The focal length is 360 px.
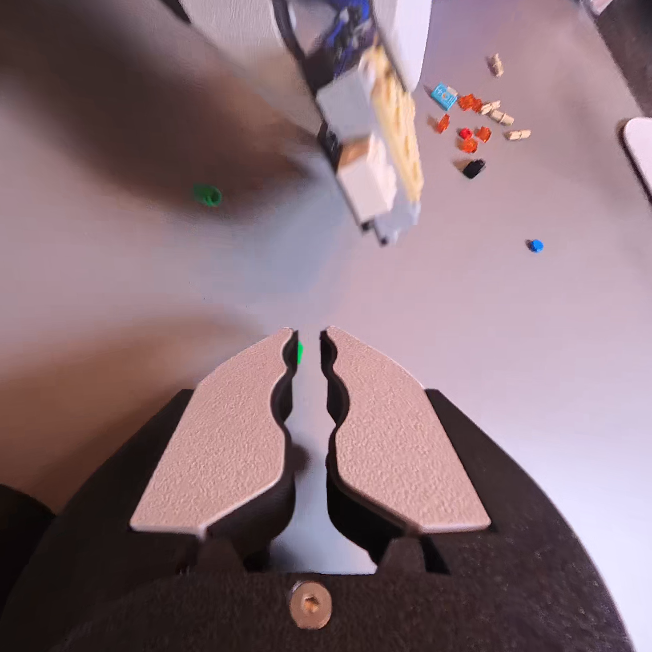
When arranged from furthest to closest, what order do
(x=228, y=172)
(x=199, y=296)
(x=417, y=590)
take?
(x=228, y=172)
(x=199, y=296)
(x=417, y=590)

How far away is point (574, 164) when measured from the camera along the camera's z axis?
279 millimetres

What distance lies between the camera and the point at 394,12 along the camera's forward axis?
10.6 cm

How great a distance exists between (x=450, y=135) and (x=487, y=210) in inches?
2.33

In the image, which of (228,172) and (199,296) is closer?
(199,296)

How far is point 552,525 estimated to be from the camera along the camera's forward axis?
6.3 centimetres

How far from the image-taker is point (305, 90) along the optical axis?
12.1 cm

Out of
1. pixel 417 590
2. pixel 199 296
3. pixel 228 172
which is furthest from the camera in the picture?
pixel 228 172

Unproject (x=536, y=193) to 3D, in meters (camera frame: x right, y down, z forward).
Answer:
(0.140, -0.086, 0.254)

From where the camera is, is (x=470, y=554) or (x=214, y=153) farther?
(x=214, y=153)

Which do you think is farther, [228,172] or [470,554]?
[228,172]

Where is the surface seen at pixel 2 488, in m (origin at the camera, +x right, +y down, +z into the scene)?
(-0.109, 0.055, 0.112)

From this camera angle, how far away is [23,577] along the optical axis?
0.051 meters

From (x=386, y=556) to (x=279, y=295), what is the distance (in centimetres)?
13.2

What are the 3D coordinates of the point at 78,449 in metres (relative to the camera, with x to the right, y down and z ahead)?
(-0.092, 0.046, 0.126)

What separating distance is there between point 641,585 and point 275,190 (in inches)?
10.41

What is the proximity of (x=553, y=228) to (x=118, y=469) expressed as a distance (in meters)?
0.275

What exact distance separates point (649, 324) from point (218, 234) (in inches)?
10.53

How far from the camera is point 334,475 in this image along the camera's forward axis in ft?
0.231

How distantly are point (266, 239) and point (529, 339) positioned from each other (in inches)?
6.06

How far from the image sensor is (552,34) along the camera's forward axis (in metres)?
0.340

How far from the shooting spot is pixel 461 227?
22.4 cm

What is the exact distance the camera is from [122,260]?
15.8 cm
